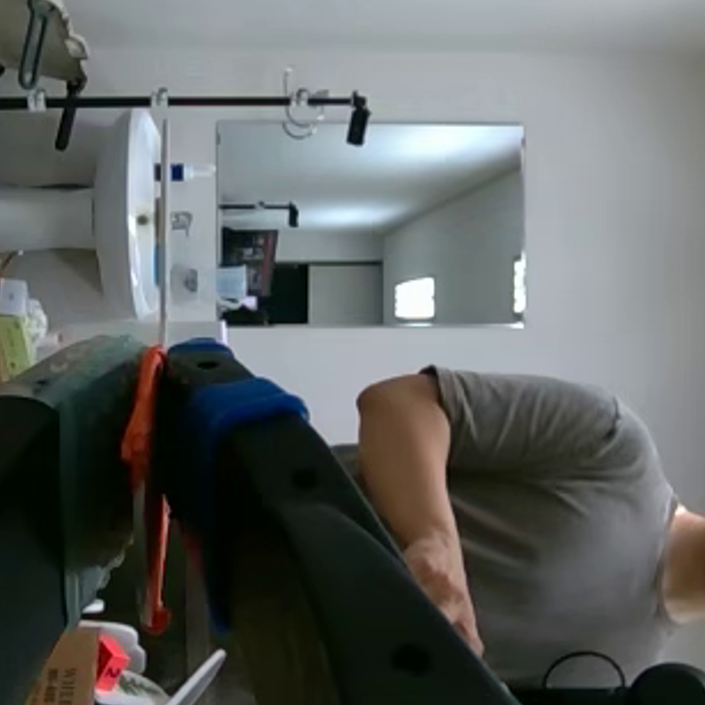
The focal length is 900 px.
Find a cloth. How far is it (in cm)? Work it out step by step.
Location: (563, 501)
Endpoints: (539, 377), (593, 649)
Apparent size = sqrt((593 - 539)^2 + (649 - 377)^2) = 277 px
True size ≈ 33.6 cm
Distance = focal length * true size / apparent size = 900 * 33.6 / 277 = 109.2 cm
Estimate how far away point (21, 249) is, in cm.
233.3
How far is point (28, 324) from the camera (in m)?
2.165
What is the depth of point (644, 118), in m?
2.562
